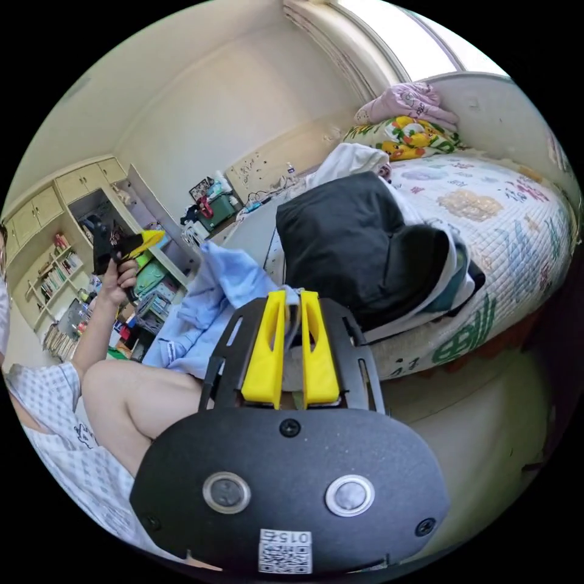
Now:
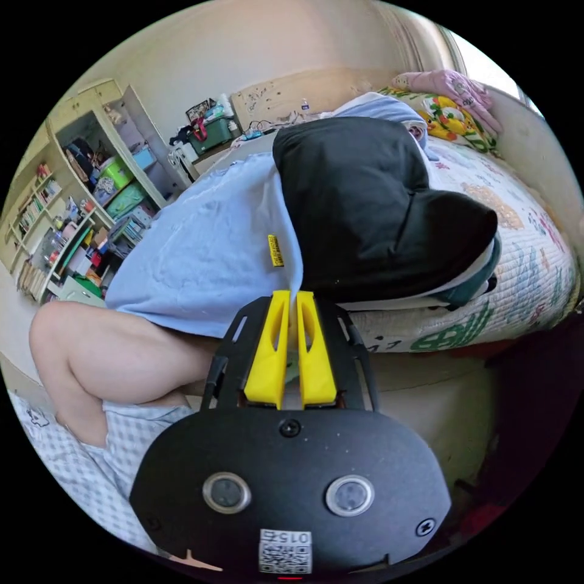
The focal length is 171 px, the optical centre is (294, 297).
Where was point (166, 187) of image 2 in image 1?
[184, 263]
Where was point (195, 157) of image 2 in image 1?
[206, 233]
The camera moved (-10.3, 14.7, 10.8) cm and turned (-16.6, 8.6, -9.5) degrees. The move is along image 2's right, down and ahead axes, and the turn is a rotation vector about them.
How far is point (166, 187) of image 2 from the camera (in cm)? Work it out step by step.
Match in image 1: (184, 263)
Lens distortion: too large to triangulate
Estimated depth ≈ 250.7 cm
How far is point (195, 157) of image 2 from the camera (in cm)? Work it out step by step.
Match in image 1: (206, 233)
Lens distortion: too large to triangulate
Estimated depth ≈ 191.8 cm
